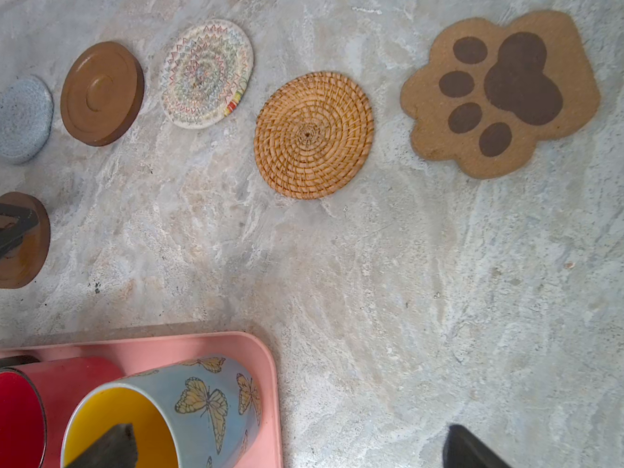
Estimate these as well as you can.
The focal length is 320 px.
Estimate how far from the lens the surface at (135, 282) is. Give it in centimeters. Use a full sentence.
Looking through the camera, the surface at (135, 282) is about 30.8 centimetres away.
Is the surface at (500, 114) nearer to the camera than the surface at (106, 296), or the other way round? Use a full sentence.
When the surface at (106, 296) and the surface at (500, 114) are compared by distance to the camera, the closer is the surface at (500, 114).
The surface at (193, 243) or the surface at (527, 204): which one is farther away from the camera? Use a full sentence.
Between the surface at (193, 243) and the surface at (527, 204), the object deeper in the scene is the surface at (193, 243).
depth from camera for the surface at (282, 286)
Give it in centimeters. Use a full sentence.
The distance from the camera to the surface at (282, 286) is 27.5 centimetres.
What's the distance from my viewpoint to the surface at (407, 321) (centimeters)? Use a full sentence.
The distance from the camera to the surface at (407, 321) is 24.9 centimetres.
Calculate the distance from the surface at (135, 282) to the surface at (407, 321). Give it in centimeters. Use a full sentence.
The estimated distance from the surface at (407, 321) to the surface at (135, 282) is 26.2 centimetres.
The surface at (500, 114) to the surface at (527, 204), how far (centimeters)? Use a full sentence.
As the crow flies, the surface at (500, 114) to the surface at (527, 204) is 6.5 centimetres.
